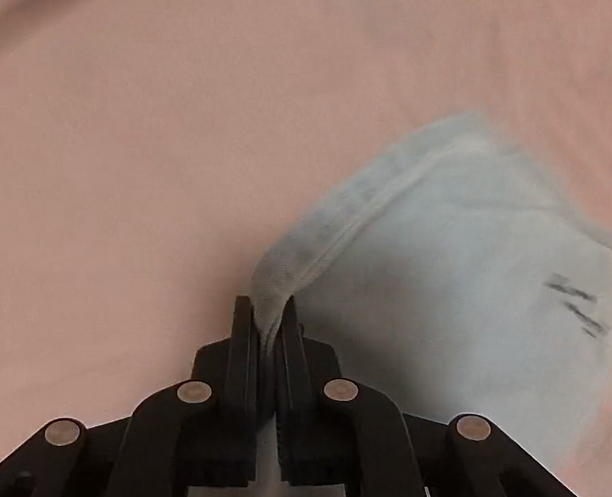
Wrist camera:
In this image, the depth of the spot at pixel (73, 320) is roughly twenty centimetres.
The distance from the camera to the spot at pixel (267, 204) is twenty-one centimetres.
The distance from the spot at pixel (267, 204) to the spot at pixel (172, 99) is ten centimetres.
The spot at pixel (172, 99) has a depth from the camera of twenty-four centimetres.
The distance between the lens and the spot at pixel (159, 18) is twenty-seven centimetres.
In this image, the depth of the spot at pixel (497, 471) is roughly six centimetres.
